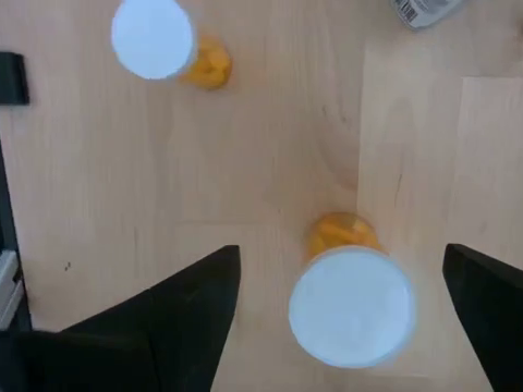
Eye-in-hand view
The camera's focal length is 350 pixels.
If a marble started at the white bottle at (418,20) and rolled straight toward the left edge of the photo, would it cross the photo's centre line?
Yes.
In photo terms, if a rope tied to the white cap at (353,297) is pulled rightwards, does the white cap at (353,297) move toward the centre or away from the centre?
Away from the centre.
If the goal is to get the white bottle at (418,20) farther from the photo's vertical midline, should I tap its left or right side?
Left.
